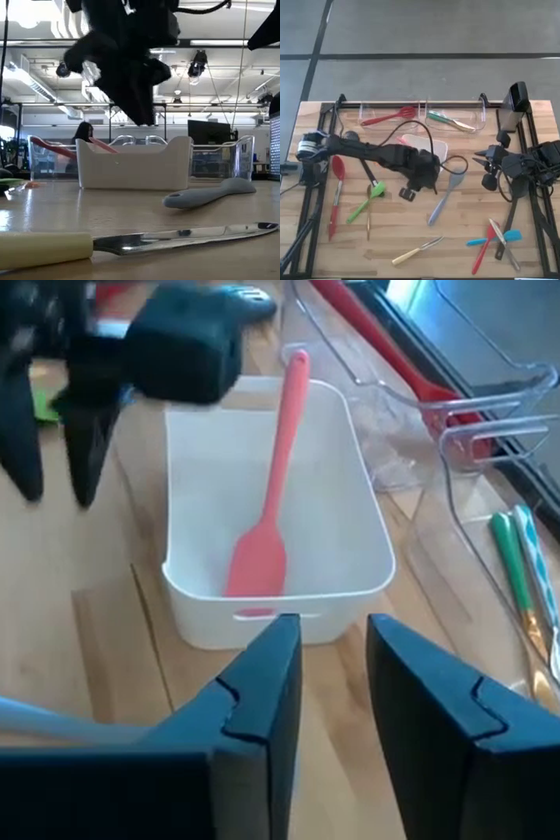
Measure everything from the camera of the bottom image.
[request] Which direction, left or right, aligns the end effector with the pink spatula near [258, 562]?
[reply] Relative to my fingers, the pink spatula near [258, 562] is on my left.
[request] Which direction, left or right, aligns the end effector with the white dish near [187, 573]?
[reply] Relative to my fingers, the white dish near [187, 573] is on my left.
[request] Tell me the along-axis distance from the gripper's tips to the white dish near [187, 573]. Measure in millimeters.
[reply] The along-axis distance from the fingertips to the white dish near [187, 573] works out to 249 millimeters.
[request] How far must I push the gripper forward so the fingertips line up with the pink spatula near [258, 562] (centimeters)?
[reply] The axial distance from the jaws to the pink spatula near [258, 562] is 23.8 centimeters.
